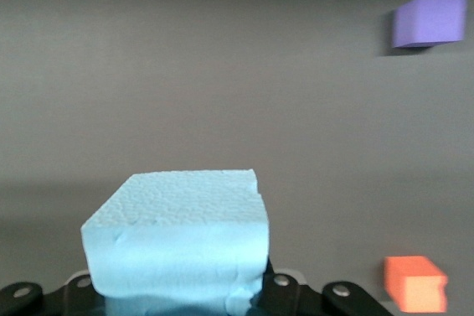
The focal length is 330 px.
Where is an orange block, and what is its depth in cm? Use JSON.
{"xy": [415, 283], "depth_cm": 50.2}
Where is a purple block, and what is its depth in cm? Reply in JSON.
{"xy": [428, 21], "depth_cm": 43.9}
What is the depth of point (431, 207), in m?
0.540
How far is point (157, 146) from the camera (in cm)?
56.7
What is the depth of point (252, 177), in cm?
16.6
